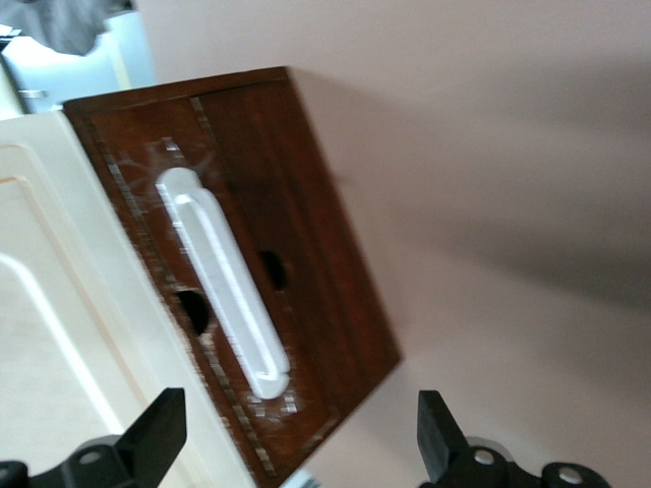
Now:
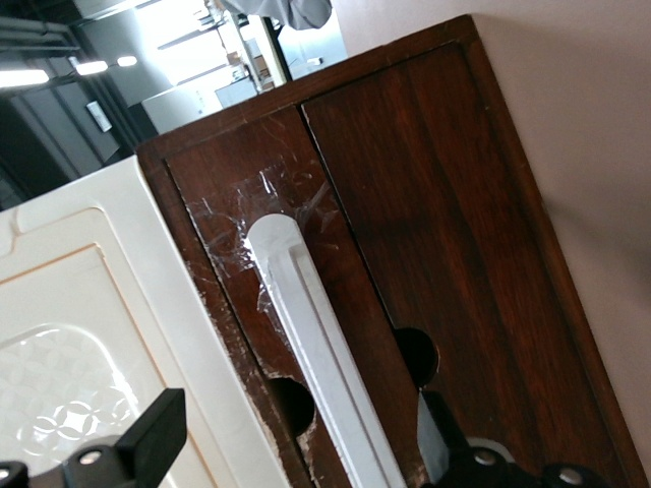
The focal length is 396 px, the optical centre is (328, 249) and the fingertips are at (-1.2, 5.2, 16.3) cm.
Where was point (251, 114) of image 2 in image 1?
[158, 96]
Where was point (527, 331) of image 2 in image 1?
[334, 252]
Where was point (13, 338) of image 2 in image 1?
out of view
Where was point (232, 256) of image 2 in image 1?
[148, 196]
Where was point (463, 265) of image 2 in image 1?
[297, 211]
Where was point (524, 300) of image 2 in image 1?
[331, 233]
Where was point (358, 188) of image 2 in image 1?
[233, 157]
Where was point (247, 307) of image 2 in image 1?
[160, 236]
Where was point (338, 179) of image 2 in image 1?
[221, 150]
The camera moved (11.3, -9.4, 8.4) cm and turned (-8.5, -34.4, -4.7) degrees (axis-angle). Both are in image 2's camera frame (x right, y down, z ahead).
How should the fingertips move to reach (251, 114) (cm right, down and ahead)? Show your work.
Match in image 1: (158, 96)
Lens distortion: small
With the camera's turn undone = (158, 96) rotated by (8.5, 34.4, 4.7) degrees = (419, 30)
Parallax in x = 419 - 251 = 168 px
Pixels from centre = 419 - 328 = 91 px
Depth = (focal length * move right - pixels from centre * move ahead) / parallax = (396 * 11.3 - 91 * 8.4) / 168 = (4474.8 - 764.4) / 168 = 3710.4 / 168 = 22.1 cm
Right of the camera = (x - centre x) * depth / focal length = (251 - 328) * 22.1 / 396 = -4.3 cm
Down from the camera = (y - centre y) * depth / focal length = (114 - 249) * 22.1 / 396 = -7.5 cm
Offset = (right, down, depth) - fingertips = (-4.3, -7.5, 22.1) - (-1.2, 5.2, 16.3) = (-3.1, -12.7, 5.8) cm
Between the fingers? no
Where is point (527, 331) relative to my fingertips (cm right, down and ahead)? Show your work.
Match in image 1: (334, 252)
Lens distortion: small
With the camera's turn undone = (334, 252) rotated by (8.5, 34.4, 4.7) degrees = (613, 197)
Parallax in y = 197 - 331 = -134 px
Pixels from centre = 197 - 249 = -52 px
Depth = (focal length * move down - pixels from centre * move ahead) / parallax = (396 * (-9.4) - (-52) * 8.4) / (-134) = (-3722.4 - (-436.8)) / (-134) = -3285.6 / (-134) = 24.5 cm
Right of the camera = (x - centre x) * depth / focal length = (527 - 328) * 24.5 / 396 = 12.3 cm
Down from the camera = (y - centre y) * depth / focal length = (331 - 249) * 24.5 / 396 = 5.1 cm
Offset = (right, down, depth) - fingertips = (12.3, 5.1, 24.5) - (-1.2, 5.2, 16.3) = (13.5, -0.1, 8.2) cm
Between the fingers? no
